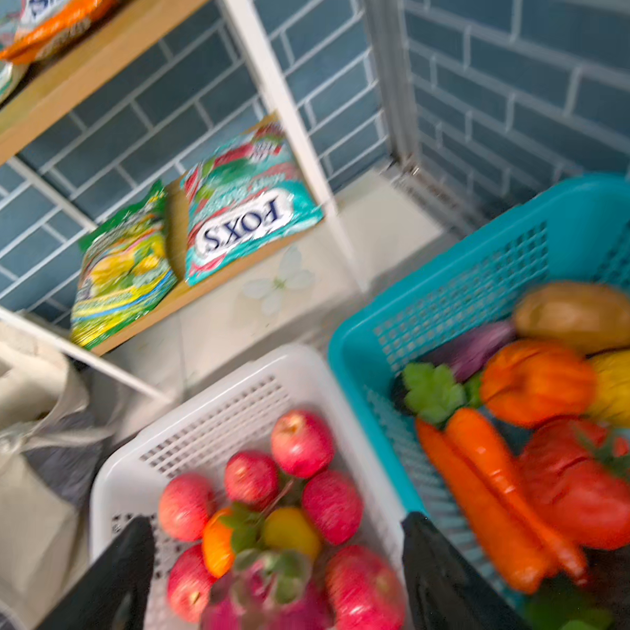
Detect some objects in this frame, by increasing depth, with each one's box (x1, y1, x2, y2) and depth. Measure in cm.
- orange carrot: [415, 419, 555, 594]; 25.0 cm
- red apple: [326, 545, 407, 630]; 26.0 cm
- orange pumpkin: [480, 339, 597, 429]; 26.9 cm
- orange carrot: [445, 408, 587, 581]; 29.9 cm
- red apple: [302, 470, 364, 545]; 30.0 cm
- red apple: [167, 544, 215, 624]; 32.1 cm
- teal candy bag: [181, 123, 322, 286]; 32.2 cm
- red apple: [271, 410, 335, 479]; 33.4 cm
- red apple: [224, 450, 279, 510]; 34.8 cm
- red apple: [158, 473, 216, 542]; 35.2 cm
- yellow candy bag: [71, 181, 177, 349]; 36.3 cm
- white plastic basket: [90, 344, 405, 630]; 36.5 cm

